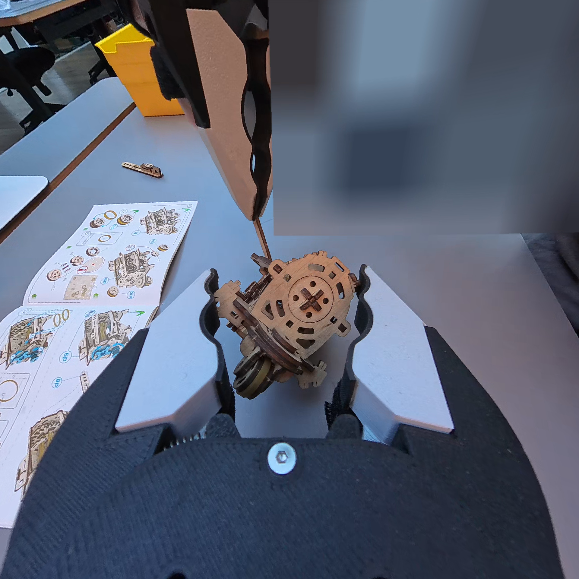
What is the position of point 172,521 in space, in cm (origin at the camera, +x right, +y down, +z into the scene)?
(-2.0, 4.0, 4.2)

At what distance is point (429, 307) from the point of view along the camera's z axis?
0.205m

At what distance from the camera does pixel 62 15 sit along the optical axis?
1.608 meters

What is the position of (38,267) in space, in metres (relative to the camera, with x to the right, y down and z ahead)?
(-0.276, -0.025, 0.267)

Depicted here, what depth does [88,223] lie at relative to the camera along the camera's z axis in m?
0.301

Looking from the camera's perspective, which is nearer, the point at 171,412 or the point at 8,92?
the point at 171,412

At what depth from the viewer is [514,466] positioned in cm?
5.2

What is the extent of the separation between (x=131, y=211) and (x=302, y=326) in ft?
0.983

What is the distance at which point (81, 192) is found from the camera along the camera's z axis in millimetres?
341

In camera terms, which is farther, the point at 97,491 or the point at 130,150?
the point at 130,150

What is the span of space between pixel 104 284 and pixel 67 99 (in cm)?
384.6

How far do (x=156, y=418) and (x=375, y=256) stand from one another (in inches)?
8.80

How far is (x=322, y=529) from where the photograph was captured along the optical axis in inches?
1.63

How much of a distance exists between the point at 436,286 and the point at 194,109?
8.59 inches

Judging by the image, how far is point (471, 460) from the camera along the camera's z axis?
53mm

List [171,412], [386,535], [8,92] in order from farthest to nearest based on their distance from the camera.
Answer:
1. [8,92]
2. [171,412]
3. [386,535]

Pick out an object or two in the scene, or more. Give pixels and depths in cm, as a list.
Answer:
- grey counter (438, 282): 21.8 cm

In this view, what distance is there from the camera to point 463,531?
4.1cm
